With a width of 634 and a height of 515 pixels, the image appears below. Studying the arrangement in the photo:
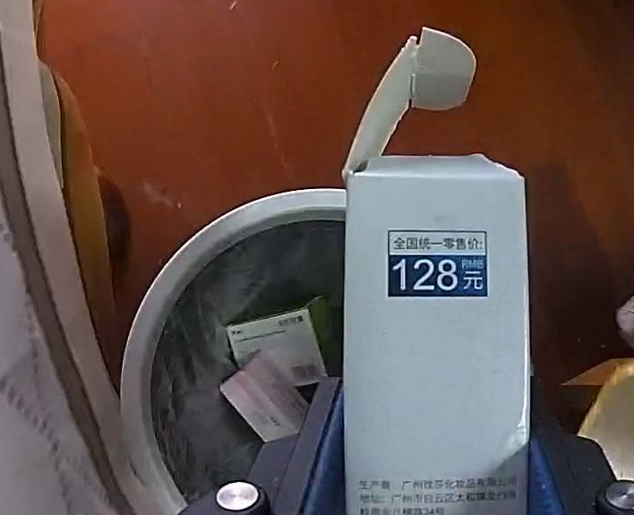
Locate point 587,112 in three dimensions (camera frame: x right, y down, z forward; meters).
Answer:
(0.382, -0.211, 0.700)

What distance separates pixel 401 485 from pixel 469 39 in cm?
70.9

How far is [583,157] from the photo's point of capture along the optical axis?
2.248ft

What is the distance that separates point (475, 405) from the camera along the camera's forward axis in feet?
0.310

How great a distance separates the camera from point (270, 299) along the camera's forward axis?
0.476 m

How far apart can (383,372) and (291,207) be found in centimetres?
22.9

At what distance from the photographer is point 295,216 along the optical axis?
1.066ft

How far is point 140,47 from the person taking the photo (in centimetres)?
61.1

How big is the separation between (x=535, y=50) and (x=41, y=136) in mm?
698

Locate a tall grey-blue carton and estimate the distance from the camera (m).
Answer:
(435, 356), 0.096 m

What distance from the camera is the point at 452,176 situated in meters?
0.104

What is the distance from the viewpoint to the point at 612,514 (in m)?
0.066

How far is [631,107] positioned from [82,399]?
2.693ft

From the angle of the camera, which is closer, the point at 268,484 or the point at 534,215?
the point at 268,484

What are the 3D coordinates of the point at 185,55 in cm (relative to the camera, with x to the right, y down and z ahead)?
(-16.5, -23.7, 61.8)

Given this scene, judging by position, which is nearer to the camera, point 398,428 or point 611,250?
point 398,428

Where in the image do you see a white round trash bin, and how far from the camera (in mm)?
(169, 286), 300 mm

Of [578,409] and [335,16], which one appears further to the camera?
[335,16]

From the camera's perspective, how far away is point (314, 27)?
2.139 ft
